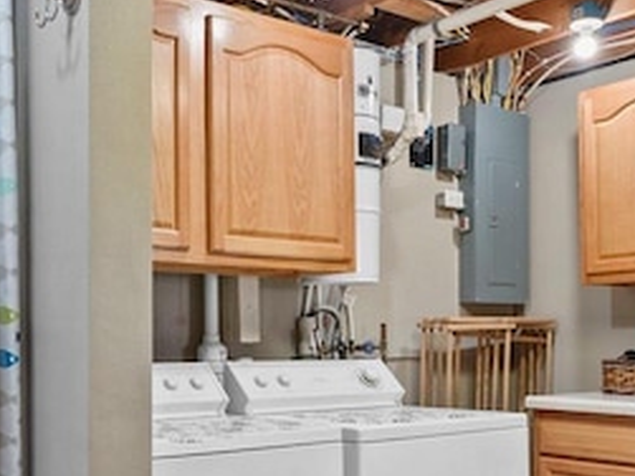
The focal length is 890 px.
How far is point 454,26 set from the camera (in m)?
3.40

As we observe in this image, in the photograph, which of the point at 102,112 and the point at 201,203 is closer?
the point at 102,112

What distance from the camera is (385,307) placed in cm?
366

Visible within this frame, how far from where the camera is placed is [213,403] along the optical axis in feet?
8.76

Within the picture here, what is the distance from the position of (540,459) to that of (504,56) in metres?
1.72

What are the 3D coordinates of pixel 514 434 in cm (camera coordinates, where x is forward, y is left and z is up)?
(270, -59, -60)

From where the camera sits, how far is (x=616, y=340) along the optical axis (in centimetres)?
391

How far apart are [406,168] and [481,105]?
1.58 feet

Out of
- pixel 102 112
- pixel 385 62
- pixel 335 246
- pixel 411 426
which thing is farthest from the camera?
pixel 385 62

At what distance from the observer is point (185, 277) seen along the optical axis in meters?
2.98

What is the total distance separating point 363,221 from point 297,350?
54cm

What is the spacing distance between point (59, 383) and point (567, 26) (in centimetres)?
258

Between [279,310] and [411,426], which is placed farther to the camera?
[279,310]

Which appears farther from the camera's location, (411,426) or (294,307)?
(294,307)

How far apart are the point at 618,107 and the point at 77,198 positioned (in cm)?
265

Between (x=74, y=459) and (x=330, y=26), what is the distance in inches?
89.6

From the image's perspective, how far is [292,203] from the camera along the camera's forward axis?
112 inches

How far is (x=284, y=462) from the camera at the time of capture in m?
2.19

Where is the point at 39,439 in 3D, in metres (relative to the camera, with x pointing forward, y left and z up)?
(1.64, 0.53, -0.38)

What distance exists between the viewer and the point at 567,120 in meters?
4.13

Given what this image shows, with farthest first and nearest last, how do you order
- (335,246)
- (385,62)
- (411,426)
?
(385,62) → (335,246) → (411,426)

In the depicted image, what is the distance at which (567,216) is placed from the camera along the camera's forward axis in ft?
13.4

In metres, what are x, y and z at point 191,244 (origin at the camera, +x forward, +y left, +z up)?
(2.59, 0.37, -0.02)
